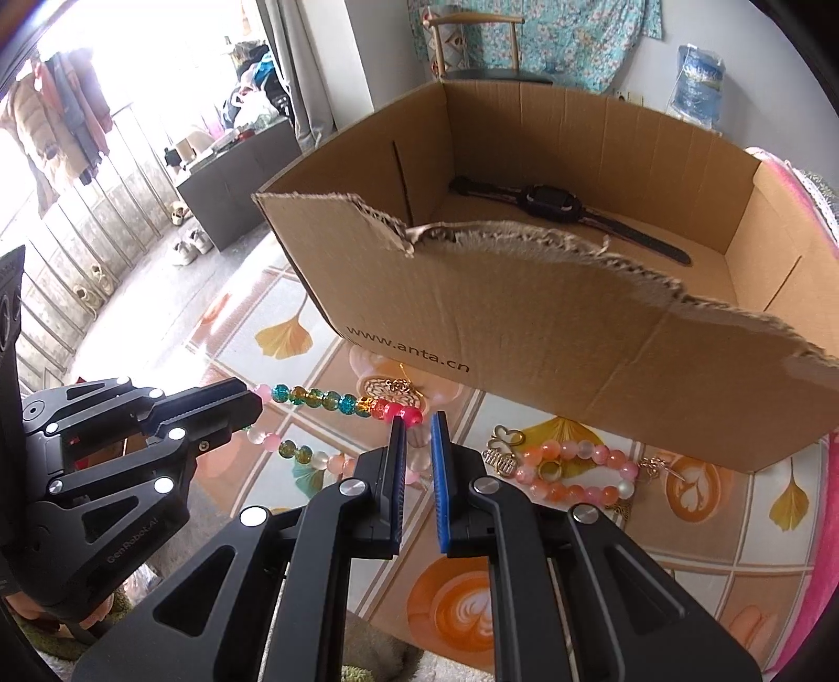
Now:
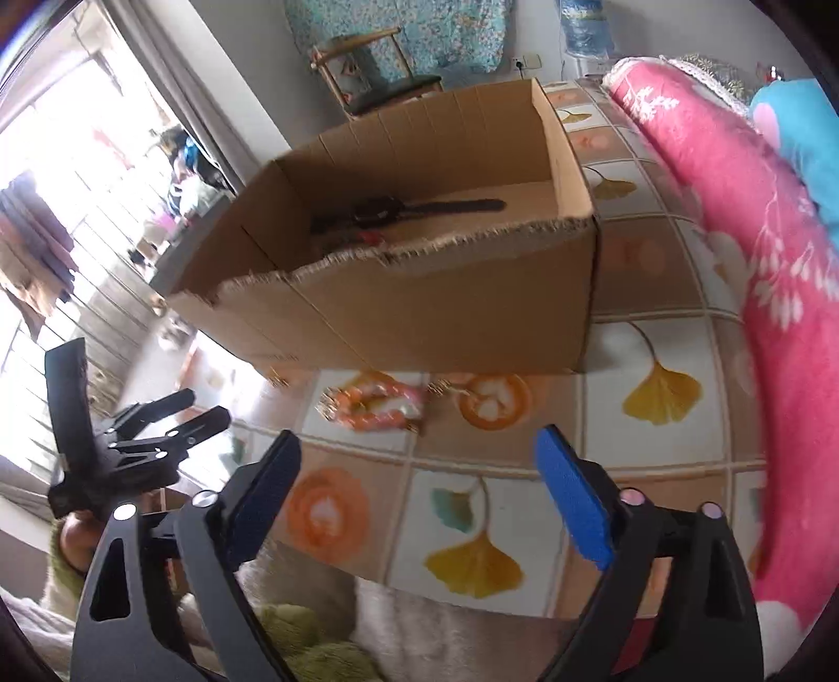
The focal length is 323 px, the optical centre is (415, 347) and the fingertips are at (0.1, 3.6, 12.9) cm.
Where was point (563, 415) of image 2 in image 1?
[737, 514]
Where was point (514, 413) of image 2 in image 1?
[707, 506]
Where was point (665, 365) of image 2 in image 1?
[796, 482]
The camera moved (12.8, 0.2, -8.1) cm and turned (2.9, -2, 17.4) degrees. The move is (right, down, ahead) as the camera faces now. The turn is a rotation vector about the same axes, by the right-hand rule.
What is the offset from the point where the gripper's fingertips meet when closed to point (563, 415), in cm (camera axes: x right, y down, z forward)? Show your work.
Match in image 1: (737, 514)
Lens distortion: too large to triangulate
Estimated depth ≈ 16.5 cm
Right of the camera ≈ 8.3 cm
Down from the camera ≈ 3.8 cm
Offset = (right, down, depth) − fingertips = (8.3, 3.8, 16.5) − (0.1, 3.6, 12.9) = (8.2, 0.2, 3.6) cm
Between the fingers? no
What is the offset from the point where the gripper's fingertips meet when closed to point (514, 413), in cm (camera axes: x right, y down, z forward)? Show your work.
Match in image 1: (707, 506)
Lens distortion: too large to triangulate
Estimated depth ≈ 17.7 cm
Right of the camera ≈ 5.7 cm
Down from the camera ≈ 3.8 cm
Offset = (right, down, depth) − fingertips = (5.7, 3.8, 17.7) − (0.1, 3.6, 12.9) = (5.6, 0.2, 4.8) cm
Between the fingers? no
